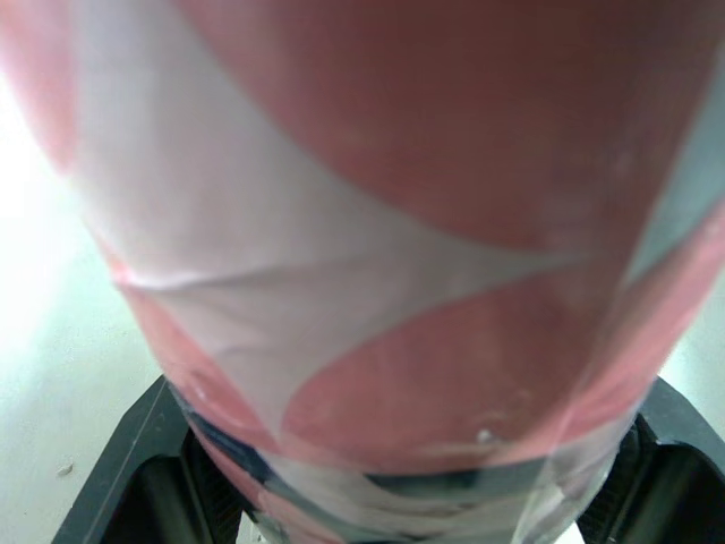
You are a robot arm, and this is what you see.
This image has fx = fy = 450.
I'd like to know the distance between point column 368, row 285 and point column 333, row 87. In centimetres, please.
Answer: 2.0 centimetres
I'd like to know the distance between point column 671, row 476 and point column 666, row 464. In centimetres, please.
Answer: 0.2 centimetres
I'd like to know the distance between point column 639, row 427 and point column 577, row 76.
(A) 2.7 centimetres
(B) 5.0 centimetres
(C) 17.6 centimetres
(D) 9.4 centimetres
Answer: (B) 5.0 centimetres
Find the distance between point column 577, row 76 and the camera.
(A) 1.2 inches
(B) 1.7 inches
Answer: (B) 1.7 inches
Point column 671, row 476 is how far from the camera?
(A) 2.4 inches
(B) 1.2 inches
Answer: (A) 2.4 inches
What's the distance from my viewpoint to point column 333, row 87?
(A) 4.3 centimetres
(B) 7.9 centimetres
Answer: (A) 4.3 centimetres
